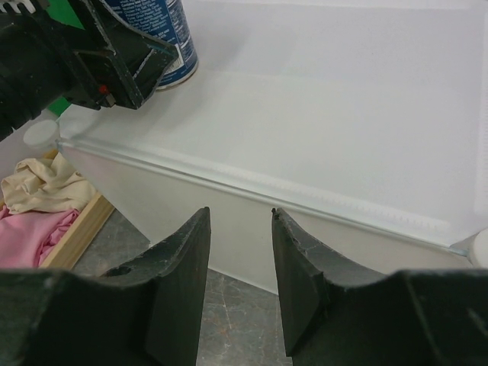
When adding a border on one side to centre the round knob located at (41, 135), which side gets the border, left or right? Left
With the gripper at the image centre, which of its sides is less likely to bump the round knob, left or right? Right
